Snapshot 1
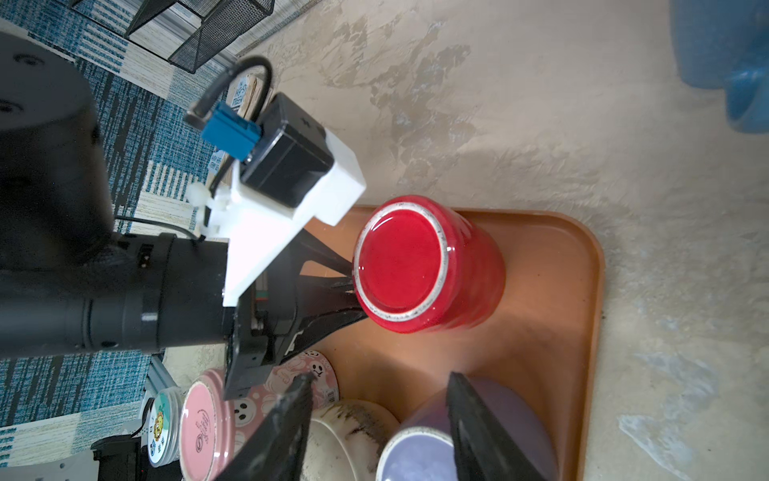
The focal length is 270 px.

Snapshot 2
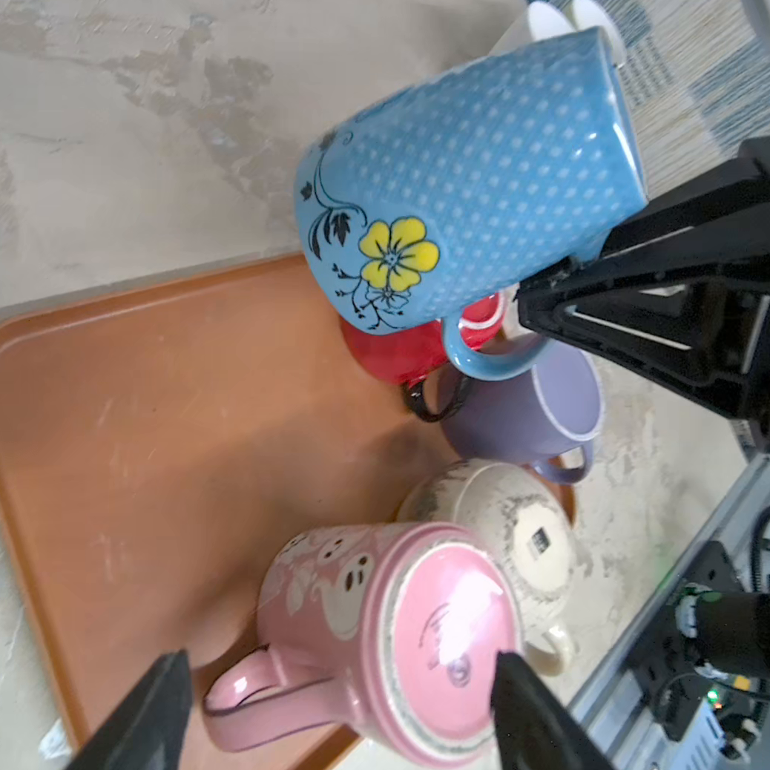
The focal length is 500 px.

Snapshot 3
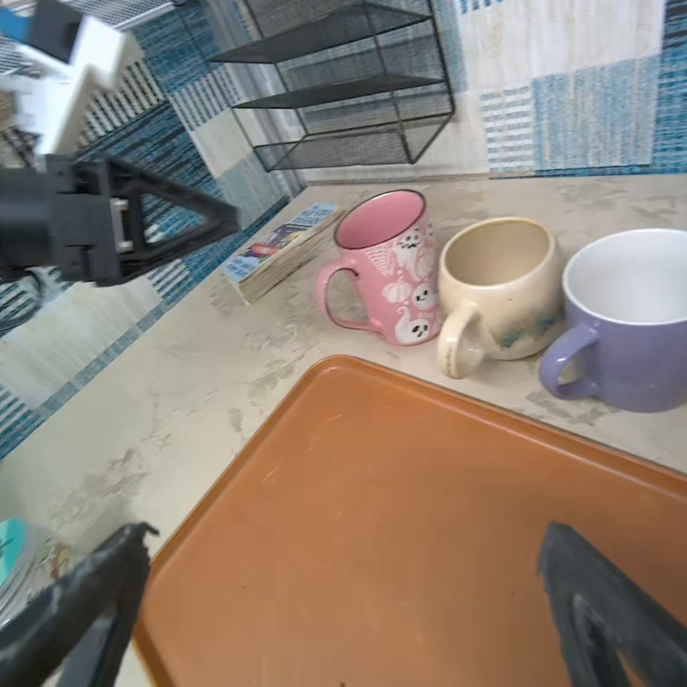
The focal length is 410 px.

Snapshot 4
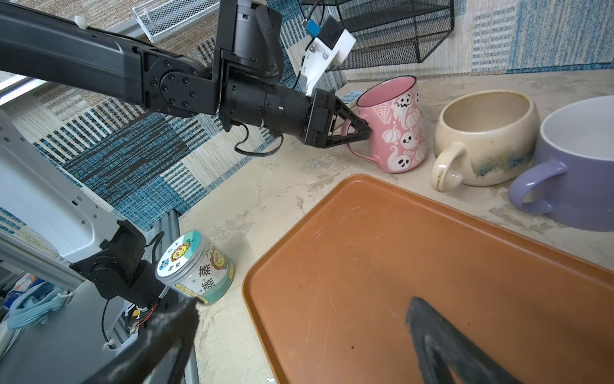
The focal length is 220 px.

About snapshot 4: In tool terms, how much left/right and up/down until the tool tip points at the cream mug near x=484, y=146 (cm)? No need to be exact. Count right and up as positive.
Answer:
20, 2
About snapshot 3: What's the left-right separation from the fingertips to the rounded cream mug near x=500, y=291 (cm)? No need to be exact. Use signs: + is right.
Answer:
11
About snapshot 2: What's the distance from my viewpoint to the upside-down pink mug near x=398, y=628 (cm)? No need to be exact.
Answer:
19
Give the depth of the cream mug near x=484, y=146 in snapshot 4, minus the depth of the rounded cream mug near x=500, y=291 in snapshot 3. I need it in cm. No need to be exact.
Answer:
-6
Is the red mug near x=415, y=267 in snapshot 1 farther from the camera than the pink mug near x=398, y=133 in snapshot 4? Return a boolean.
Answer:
False
